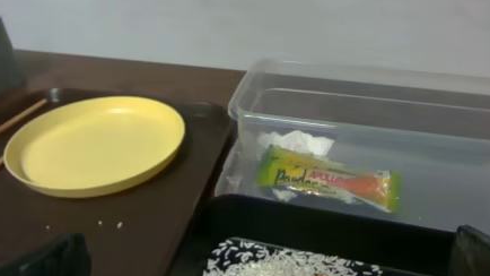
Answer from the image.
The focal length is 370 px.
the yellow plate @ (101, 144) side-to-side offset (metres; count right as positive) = -0.187
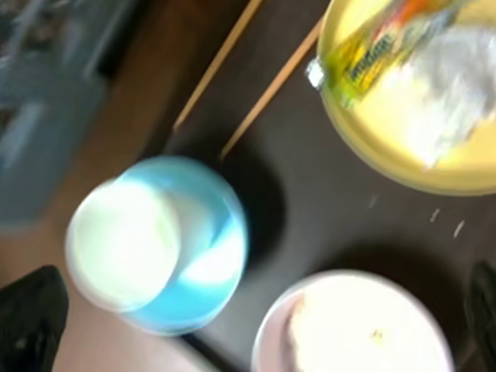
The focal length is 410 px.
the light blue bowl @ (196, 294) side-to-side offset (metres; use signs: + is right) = -0.049
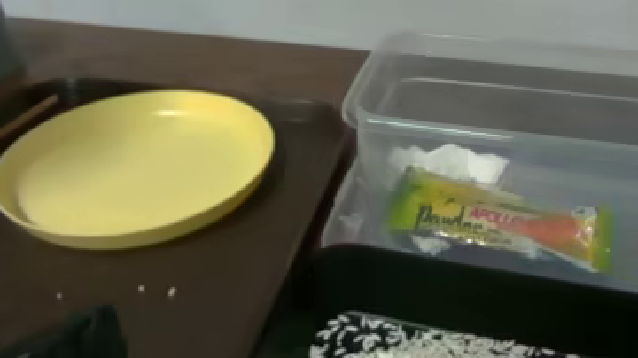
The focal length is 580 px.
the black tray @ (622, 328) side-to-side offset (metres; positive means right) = 0.109
